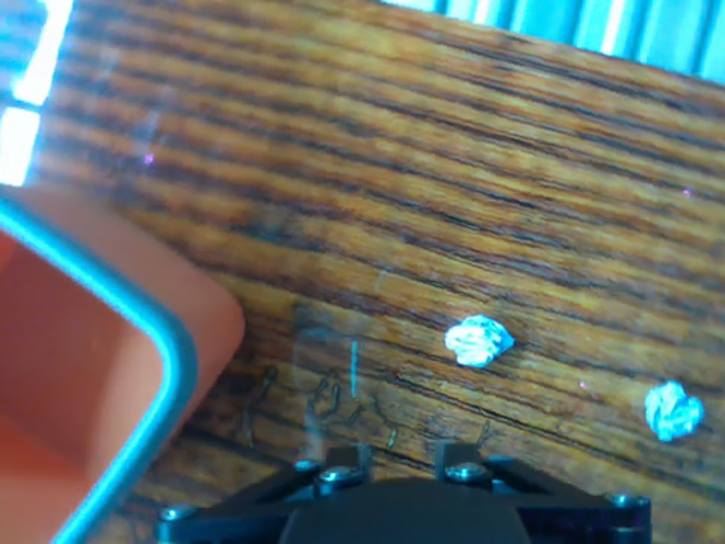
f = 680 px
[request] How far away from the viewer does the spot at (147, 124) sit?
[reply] 37.2 cm
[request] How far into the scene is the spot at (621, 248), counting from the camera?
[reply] 36.5 cm
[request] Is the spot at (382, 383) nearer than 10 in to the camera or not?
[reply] no
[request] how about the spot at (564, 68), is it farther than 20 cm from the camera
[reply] yes
